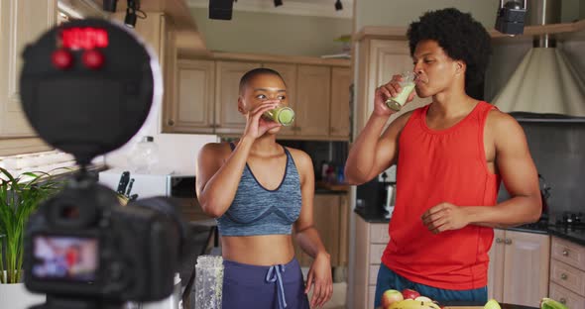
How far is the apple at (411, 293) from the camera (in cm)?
120.3
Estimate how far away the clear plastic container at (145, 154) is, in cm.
296.9
